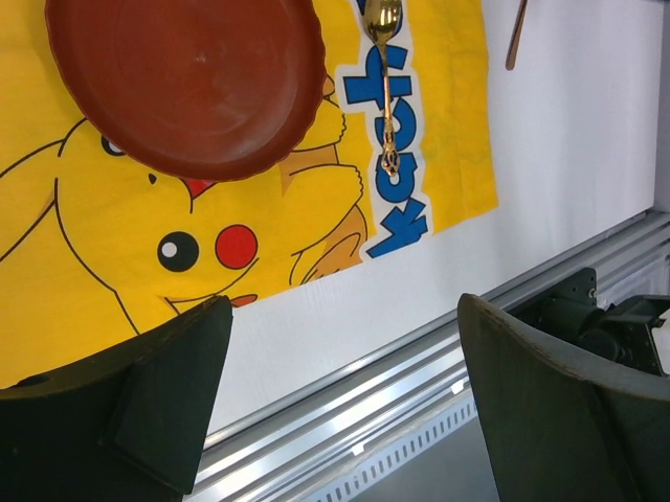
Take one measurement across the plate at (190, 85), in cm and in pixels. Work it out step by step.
Actual span ≈ 16.6 cm
Edges: (69, 91), (322, 91)
Span in the image = 322 - 69 = 253 px
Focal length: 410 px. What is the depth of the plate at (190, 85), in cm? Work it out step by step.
Distance from the camera = focal length * actual span / span in the image = 410 * 16.6 / 253 = 26.9 cm
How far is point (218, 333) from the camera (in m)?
0.135
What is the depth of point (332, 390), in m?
0.405
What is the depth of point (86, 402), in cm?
6.7
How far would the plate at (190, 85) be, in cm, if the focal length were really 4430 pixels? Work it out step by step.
Distance from the camera = focal length * actual span / span in the image = 4430 * 16.6 / 253 = 290.7 cm
